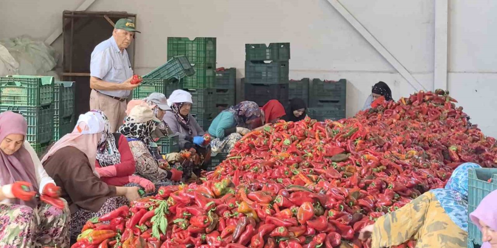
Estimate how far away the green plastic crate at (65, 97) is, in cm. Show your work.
Endpoints: (64, 81), (64, 117)
True span: about 34.0 cm
Apparent span = 117 - 81 = 36 px
Focal length: about 570 px
Distance = focal length * true span / apparent span = 570 * 34.0 / 36 = 538.3 cm
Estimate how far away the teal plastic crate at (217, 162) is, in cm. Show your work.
Endpoints: (208, 170), (226, 153)
True span: about 30.6 cm
Apparent span = sqrt((226 - 208)^2 + (170 - 153)^2) = 25 px
Distance = focal length * true span / apparent span = 570 * 30.6 / 25 = 697.7 cm
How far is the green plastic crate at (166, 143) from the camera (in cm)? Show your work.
Endpoints: (155, 142), (179, 142)
True span: about 23.6 cm
Apparent span = 179 - 155 = 24 px
Distance = focal length * true span / apparent span = 570 * 23.6 / 24 = 560.5 cm
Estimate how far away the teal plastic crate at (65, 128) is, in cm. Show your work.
Endpoints: (55, 116), (55, 141)
True span: about 23.4 cm
Apparent span = 141 - 116 = 25 px
Distance = focal length * true span / apparent span = 570 * 23.4 / 25 = 533.5 cm
